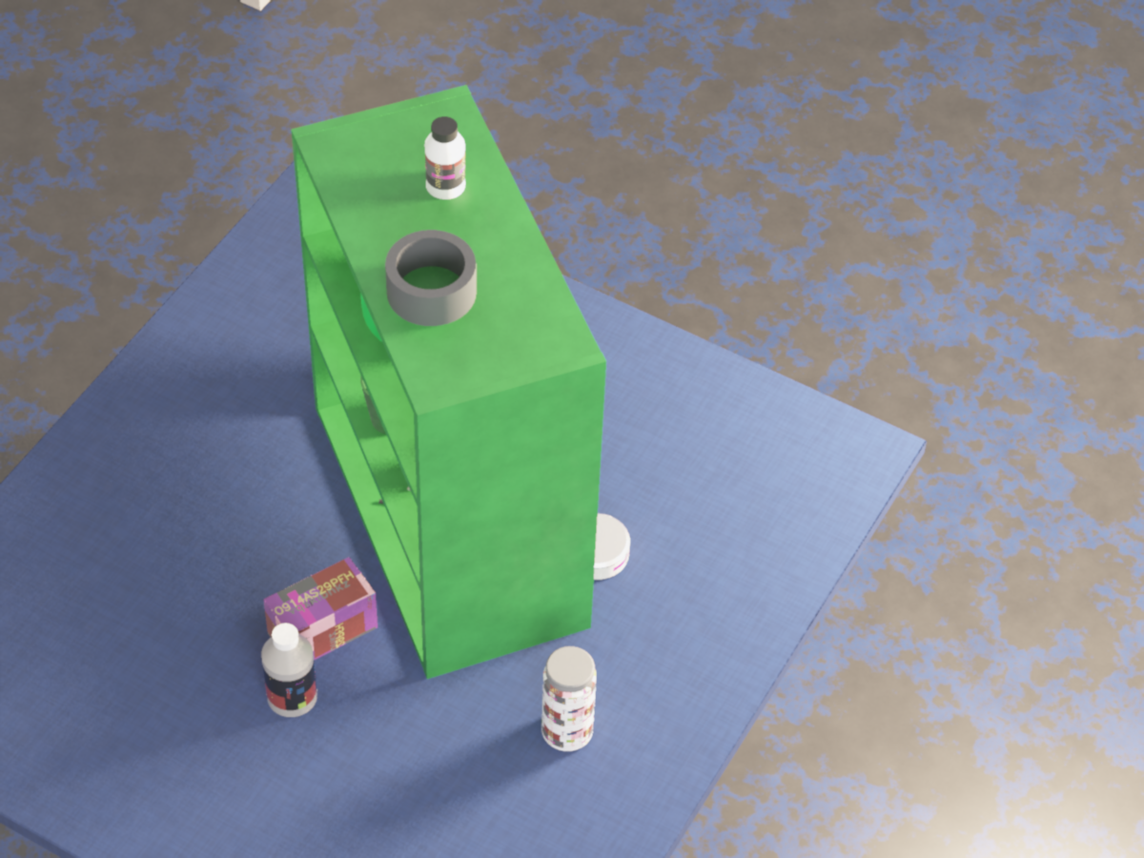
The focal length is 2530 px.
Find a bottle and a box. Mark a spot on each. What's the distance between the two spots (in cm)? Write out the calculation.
Bottle: at (289, 672), depth ≈ 301.4 cm
Box: at (326, 607), depth ≈ 309.6 cm
Difference in the image plane ≈ 8.0 cm
Depth difference = 309.6 - 301.4 = 8.2 cm
Straight-line distance = √(difference in the image plane² + depth difference²) = √(8.0² + 8.2²) = 11.5 cm
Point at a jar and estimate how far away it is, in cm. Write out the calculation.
Position in the image: (568, 699)
Opposite edges: (542, 697), (594, 699)
Size in pixels = √((594 - 542)² + (699 - 697)²) = 52 px
True size ≈ 6.1 cm
Distance from the camera = focal length · true size / size in pixels = 2530 · 6.1 / 52 = 296.8 cm
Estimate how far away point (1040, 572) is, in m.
4.060
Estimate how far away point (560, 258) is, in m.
4.444
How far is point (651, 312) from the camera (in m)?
4.374
